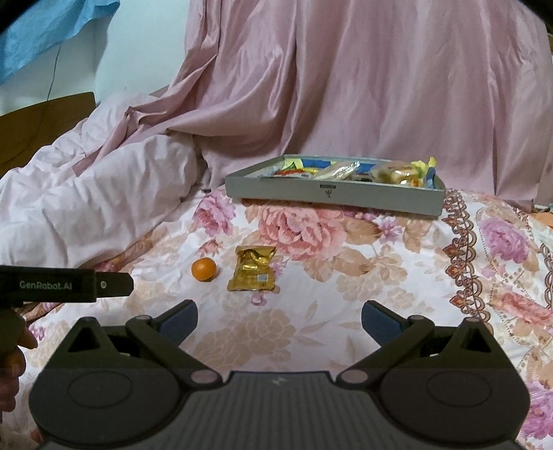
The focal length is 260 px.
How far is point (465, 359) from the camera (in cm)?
5.2
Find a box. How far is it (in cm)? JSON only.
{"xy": [332, 196], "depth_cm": 34.9}
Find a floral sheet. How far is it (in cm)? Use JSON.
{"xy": [397, 277], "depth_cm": 30.4}
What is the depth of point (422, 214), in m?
0.32
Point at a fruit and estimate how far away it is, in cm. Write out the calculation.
Pixel: (204, 269)
Edge pixels: (204, 257), (204, 282)
Apparent span = 282 - 257 = 25 px
True span ≈ 3.4 cm
Distance = focal length · true span / apparent span = 260 · 3.4 / 25 = 35.4 cm
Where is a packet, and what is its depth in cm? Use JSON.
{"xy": [253, 268], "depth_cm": 34.9}
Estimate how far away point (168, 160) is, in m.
0.47
